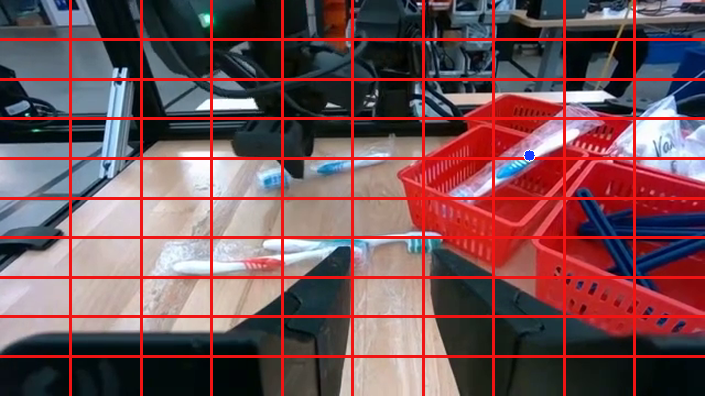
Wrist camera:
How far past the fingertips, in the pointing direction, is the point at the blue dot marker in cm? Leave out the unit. 23.5
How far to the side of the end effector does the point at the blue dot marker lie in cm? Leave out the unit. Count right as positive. +15.5
